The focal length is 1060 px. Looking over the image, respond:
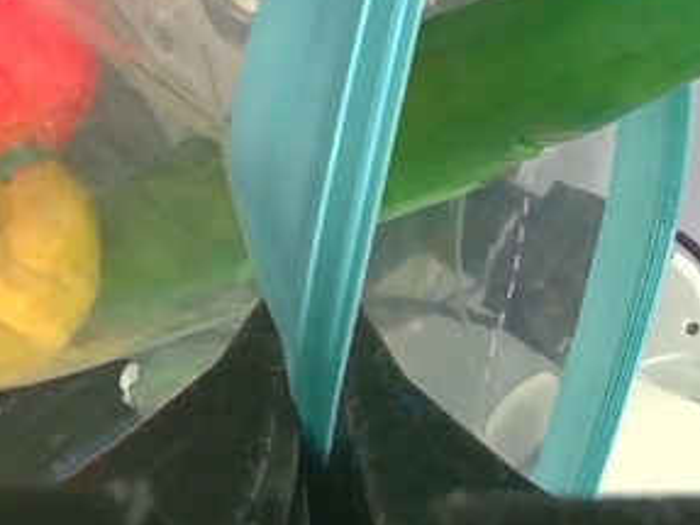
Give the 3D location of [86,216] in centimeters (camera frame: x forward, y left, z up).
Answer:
(25.5, 6.4, 1.1)

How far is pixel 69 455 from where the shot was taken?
1.576ft

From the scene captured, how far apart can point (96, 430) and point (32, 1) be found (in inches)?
11.99

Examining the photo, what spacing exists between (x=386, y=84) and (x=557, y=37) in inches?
1.72

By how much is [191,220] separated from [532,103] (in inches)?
5.08

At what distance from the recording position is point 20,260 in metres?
0.244

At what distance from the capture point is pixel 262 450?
3.43 inches

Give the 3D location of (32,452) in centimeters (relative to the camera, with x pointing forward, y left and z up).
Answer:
(45.7, 13.6, -8.1)

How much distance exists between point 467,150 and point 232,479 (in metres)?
0.079

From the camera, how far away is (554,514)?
0.034 m

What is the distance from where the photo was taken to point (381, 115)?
4.13 inches

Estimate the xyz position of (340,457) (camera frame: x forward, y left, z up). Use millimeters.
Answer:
(88, 1, -16)

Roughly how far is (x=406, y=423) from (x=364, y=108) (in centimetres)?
3.1

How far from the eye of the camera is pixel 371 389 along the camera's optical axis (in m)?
0.102

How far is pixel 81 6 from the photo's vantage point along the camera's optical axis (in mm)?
228

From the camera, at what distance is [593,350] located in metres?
0.190

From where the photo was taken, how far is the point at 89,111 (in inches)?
9.32
